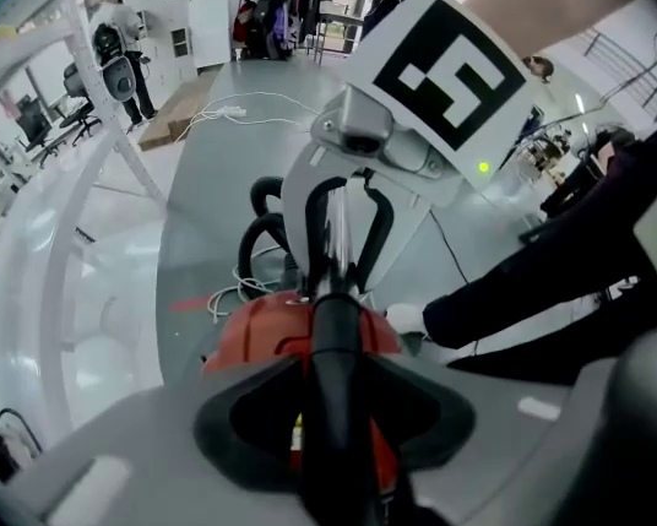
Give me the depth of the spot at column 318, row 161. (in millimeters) The depth is 110 millimeters.
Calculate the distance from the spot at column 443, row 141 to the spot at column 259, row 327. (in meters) The distance is about 0.168 meters.
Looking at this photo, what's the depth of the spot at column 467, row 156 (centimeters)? Somewhere near 7.0 centimeters.
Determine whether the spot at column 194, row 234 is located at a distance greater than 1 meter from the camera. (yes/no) No
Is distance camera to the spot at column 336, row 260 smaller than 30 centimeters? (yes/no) Yes
